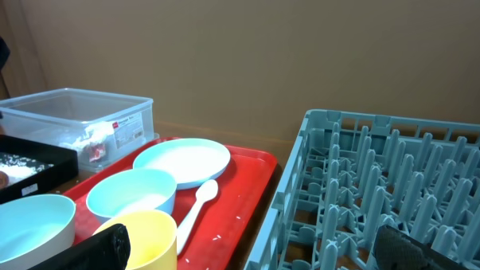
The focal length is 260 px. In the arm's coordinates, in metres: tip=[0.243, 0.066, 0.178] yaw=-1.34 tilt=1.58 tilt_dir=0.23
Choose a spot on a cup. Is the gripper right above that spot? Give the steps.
Cup: at (140, 244)
Going straight down, the gripper lands: below the image
Offset right in the image ≈ -0.112 m
Offset up in the image ≈ 0.124 m
Image right, in the arm's axes = (cos(yaw), sin(yaw)) = (cos(-1.34), sin(-1.34)) = (0.229, -0.973)
Image up, in the arm's axes = (-sin(yaw), cos(yaw)) = (0.973, 0.229)
Move = offset right × image right + offset up × image up = -0.112 × (0.229, -0.973) + 0.124 × (0.973, 0.229) = (0.095, 0.137) m
New position = tip + move = (0.243, 0.066) + (0.095, 0.137) = (0.338, 0.203) m
Distance to move = √(0.095² + 0.137²) = 0.167 m
Lined up (within 0.02 m)? 0.167 ≥ 0.02, so no
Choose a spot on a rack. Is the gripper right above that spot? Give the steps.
Rack: at (398, 183)
Going straight down, the gripper lands: below the image
Offset right in the image ≈ 0.243 m
Offset up in the image ≈ 0.288 m
Image right, in the arm's axes = (cos(yaw), sin(yaw)) = (cos(-1.34), sin(-1.34)) = (0.229, -0.973)
Image up, in the arm's axes = (-sin(yaw), cos(yaw)) = (0.973, 0.229)
Move = offset right × image right + offset up × image up = 0.243 × (0.229, -0.973) + 0.288 × (0.973, 0.229) = (0.336, -0.170) m
New position = tip + move = (0.243, 0.066) + (0.336, -0.170) = (0.579, -0.104) m
Distance to move = √(0.336² + (-0.170)²) = 0.377 m
Lined up (within 0.02 m)? 0.377 ≥ 0.02, so no
